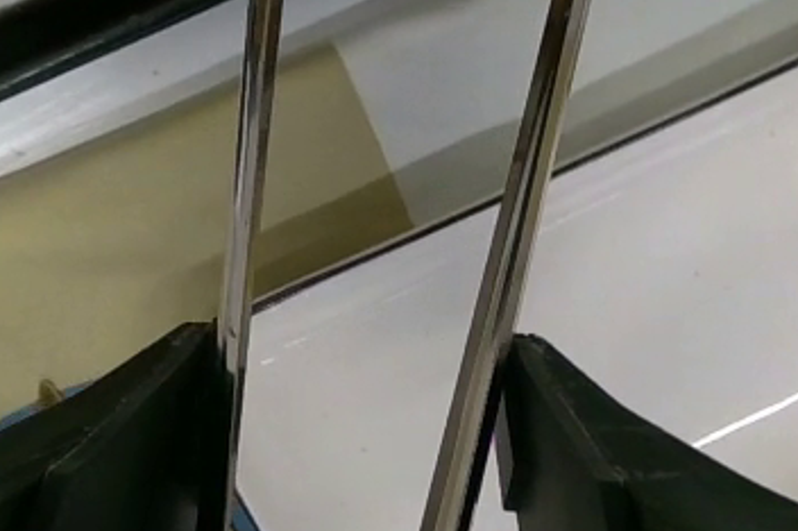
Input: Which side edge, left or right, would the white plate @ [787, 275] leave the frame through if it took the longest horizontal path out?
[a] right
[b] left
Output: b
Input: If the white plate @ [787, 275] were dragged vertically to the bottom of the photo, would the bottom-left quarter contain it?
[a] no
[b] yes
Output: a
